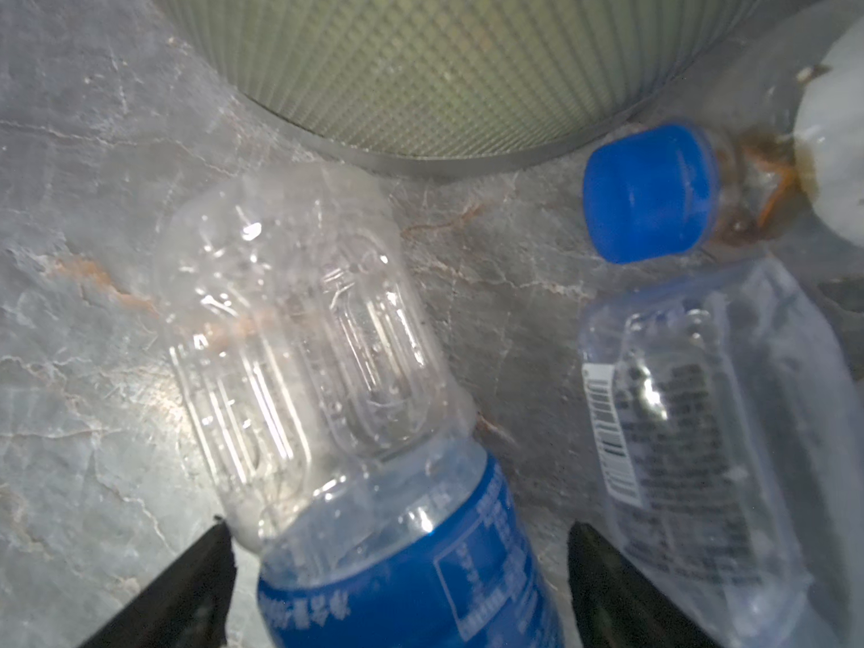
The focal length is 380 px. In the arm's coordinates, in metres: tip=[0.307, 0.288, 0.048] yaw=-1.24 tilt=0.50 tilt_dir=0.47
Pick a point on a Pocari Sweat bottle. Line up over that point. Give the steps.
Pocari Sweat bottle: pixel (418, 498)
Going straight down, the gripper lands at: (395, 545)
Offset right in the image ≈ 0.006 m
Offset up in the image ≈ 0.020 m
Image right, in the arm's axes = (cos(yaw), sin(yaw)) = (cos(-1.24), sin(-1.24)) = (0.325, -0.946)
Image up, in the arm's axes = (-sin(yaw), cos(yaw)) = (0.946, 0.325)
Move = offset right · image right + offset up · image up = 0.006 · (0.325, -0.946) + 0.020 · (0.946, 0.325) = (0.021, 0.001) m
Target = tip + move = (0.307, 0.288) + (0.021, 0.001) = (0.328, 0.289) m
Length of the move = √(0.021² + 0.001²) = 0.021 m
Already lined up (within 0.02 m)? 0.021 ≥ 0.02, so no
